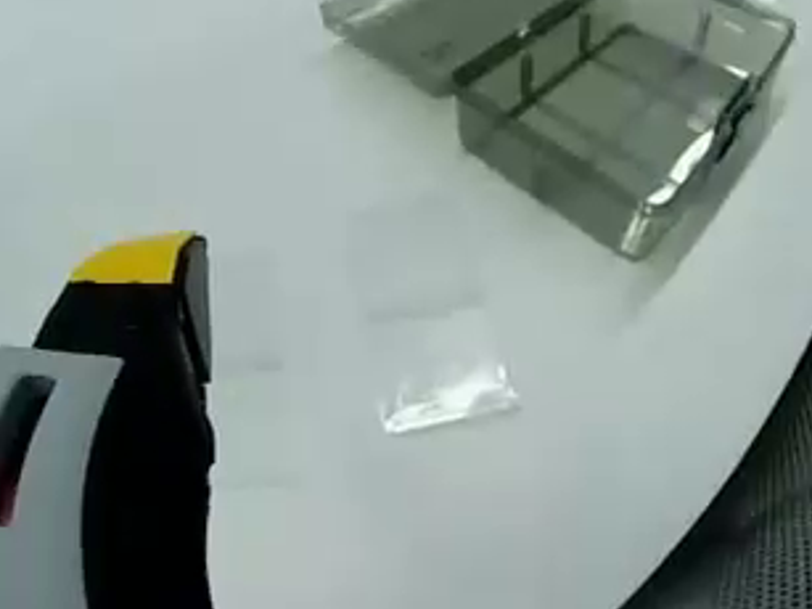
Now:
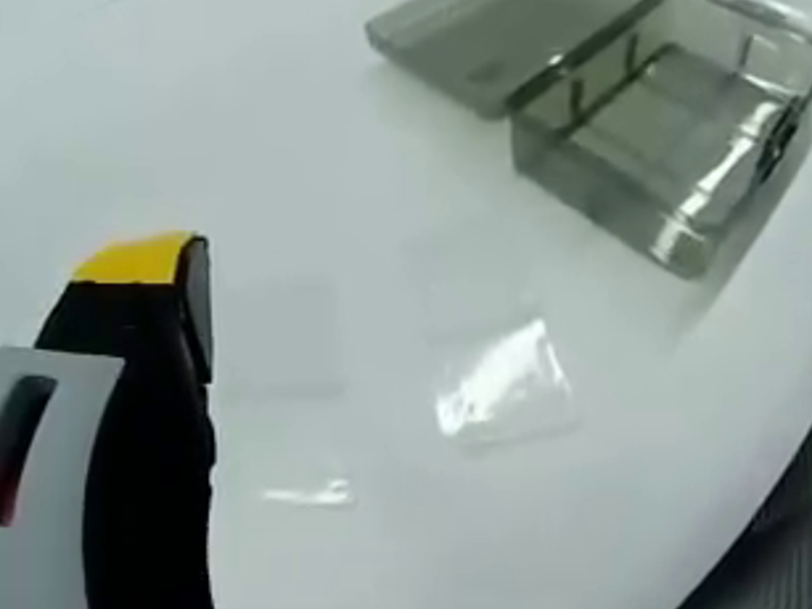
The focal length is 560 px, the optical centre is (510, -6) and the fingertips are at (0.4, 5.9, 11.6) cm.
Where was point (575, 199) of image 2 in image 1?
[521, 178]
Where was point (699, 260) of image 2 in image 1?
[649, 242]
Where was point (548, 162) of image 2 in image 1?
[496, 141]
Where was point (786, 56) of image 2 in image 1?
[751, 39]
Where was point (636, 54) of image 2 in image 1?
[590, 34]
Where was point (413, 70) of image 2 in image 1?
[367, 50]
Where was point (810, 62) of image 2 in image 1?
[770, 41]
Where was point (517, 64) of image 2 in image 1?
[467, 43]
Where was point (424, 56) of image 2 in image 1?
[378, 37]
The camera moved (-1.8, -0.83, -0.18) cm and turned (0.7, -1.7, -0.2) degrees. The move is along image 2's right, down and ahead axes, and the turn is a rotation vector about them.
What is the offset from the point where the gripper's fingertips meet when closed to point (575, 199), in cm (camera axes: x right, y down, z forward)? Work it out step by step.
Match in image 1: (521, 178)
Lens distortion: too large to triangulate
Estimated depth ≈ 25.5 cm
Right of the camera ≈ 3.1 cm
Down from the camera ≈ 9.9 cm
From the fingertips = (right, down, depth) − fingertips = (3.1, 9.9, 25.5) − (0.4, 5.9, 11.6) = (2.7, 4.0, 13.9) cm
Between the fingers? no
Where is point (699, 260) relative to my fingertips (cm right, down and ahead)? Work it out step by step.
Match in image 1: (649, 242)
Lens distortion: too large to triangulate
Estimated depth ≈ 21.9 cm
Right of the camera ≈ 8.4 cm
Down from the camera ≈ 11.9 cm
From the fingertips = (right, down, depth) − fingertips = (8.4, 11.9, 21.9) − (0.4, 5.9, 11.6) = (8.0, 6.0, 10.3) cm
Between the fingers? no
